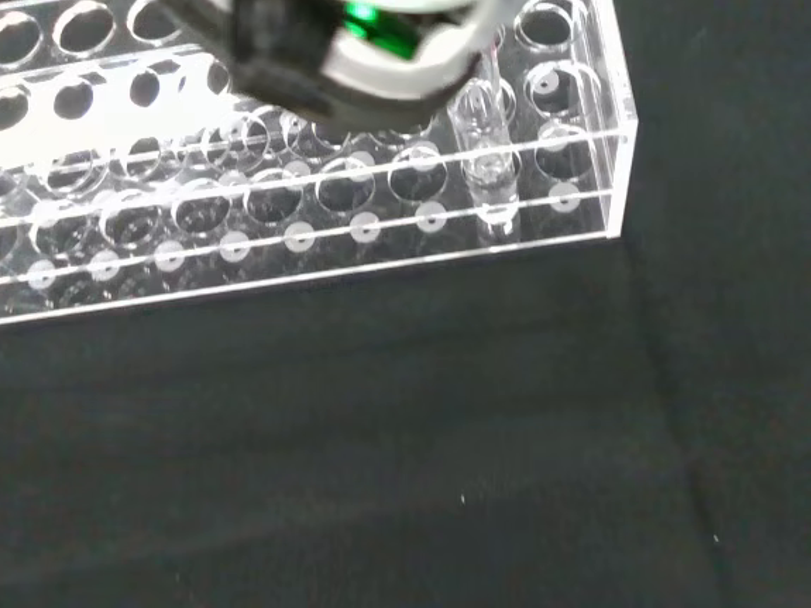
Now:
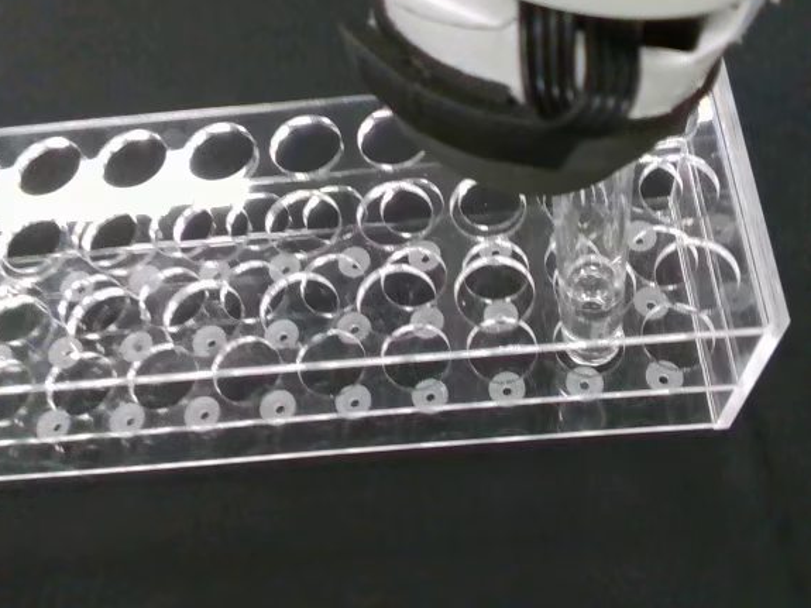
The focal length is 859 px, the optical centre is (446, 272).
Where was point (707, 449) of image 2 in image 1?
[603, 256]
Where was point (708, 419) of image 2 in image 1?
[602, 228]
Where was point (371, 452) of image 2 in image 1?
[319, 278]
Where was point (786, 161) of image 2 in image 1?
[677, 3]
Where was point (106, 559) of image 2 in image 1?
[100, 379]
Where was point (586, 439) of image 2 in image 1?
[503, 254]
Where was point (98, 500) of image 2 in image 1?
[88, 333]
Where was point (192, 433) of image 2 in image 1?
[164, 273]
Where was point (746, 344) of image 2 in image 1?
[615, 149]
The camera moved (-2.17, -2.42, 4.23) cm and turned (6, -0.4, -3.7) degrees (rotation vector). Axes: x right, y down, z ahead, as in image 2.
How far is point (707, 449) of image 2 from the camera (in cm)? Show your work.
In image 1: (603, 256)
Lens distortion: small
With the camera's turn undone = (603, 256) rotated by (-6, 0.4, 3.7) degrees = (608, 357)
Shift in x = 608 - 707 = -99 px
Pixels from centre = 608 - 446 = 162 px
Depth = (focal length * move right - pixels from centre * move ahead) / shift = (859 * (-2.17) - 162 * 4.23) / (-99) = (-1864.03 - 685.26) / (-99) = -2549.29 / (-99) = 25.8 cm
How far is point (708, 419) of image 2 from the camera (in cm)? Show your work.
In image 1: (602, 228)
Lens distortion: small
With the camera's turn undone = (602, 228) rotated by (-6, 0.4, 3.7) degrees = (608, 328)
Shift in x = 608 - 708 = -100 px
Pixels from centre = 608 - 446 = 162 px
Depth = (focal length * move right - pixels from centre * move ahead) / shift = (859 * (-2.17) - 162 * 4.23) / (-100) = (-1864.03 - 685.26) / (-100) = -2549.29 / (-100) = 25.5 cm
